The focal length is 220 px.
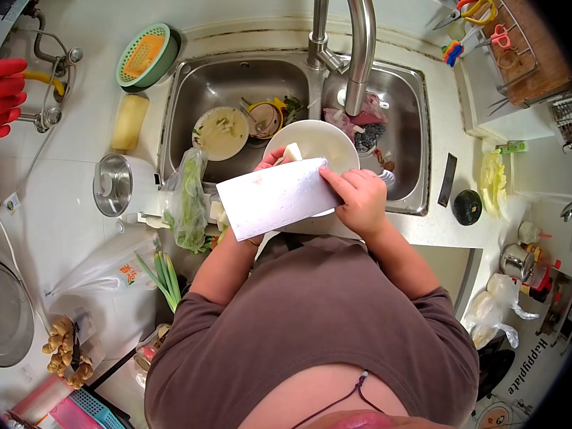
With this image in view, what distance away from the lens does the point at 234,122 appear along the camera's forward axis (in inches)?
25.41

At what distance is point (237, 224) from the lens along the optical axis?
0.866 ft

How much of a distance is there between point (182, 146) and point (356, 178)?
541mm

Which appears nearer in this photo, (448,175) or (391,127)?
(448,175)

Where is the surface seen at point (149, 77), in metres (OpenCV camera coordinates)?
(-0.370, -0.386, 0.436)

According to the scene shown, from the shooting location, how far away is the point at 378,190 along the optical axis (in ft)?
0.98

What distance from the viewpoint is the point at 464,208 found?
44.3cm

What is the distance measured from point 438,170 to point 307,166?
16.97 inches

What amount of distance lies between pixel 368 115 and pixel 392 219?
311 millimetres

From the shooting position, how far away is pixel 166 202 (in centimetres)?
55.2

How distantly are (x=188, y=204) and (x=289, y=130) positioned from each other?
297 millimetres

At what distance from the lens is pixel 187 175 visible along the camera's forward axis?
1.723ft

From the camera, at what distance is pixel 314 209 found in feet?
0.99

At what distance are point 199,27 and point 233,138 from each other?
40.7 centimetres

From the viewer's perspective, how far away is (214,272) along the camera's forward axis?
13.35 inches

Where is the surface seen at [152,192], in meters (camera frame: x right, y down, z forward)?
(-0.381, -0.063, 0.546)

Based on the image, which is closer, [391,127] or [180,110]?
[180,110]

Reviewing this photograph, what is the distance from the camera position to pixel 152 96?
1.737 feet

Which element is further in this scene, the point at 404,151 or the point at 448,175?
the point at 404,151

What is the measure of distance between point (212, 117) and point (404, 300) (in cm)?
70.6

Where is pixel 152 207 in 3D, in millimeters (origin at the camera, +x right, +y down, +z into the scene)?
(-389, -20, 559)
